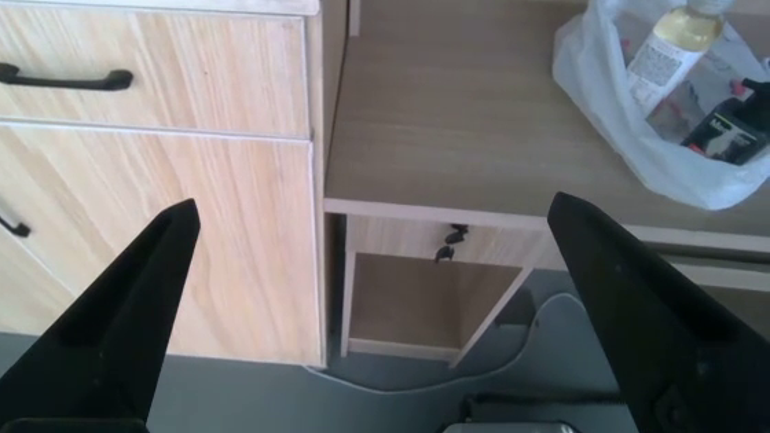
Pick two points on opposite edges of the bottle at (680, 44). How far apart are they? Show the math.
True span: about 5.8 cm
Endpoints: (656, 25), (698, 59)
Apparent span = sqrt((698 - 656)^2 + (59 - 25)^2) = 54 px
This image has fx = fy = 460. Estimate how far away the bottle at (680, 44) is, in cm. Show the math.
Depth = focal length * true span / apparent span = 460 * 5.8 / 54 = 49.4 cm
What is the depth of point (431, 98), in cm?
61.8
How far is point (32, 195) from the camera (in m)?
0.545
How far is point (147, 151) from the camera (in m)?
0.460
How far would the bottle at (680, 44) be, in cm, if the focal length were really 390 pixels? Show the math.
Depth = focal length * true span / apparent span = 390 * 5.8 / 54 = 41.9 cm
